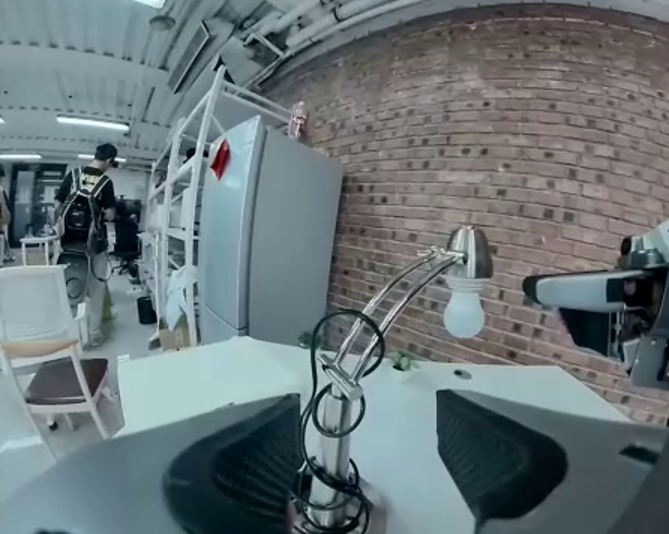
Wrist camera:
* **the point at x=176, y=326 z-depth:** 57.8 in
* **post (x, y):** x=327, y=444
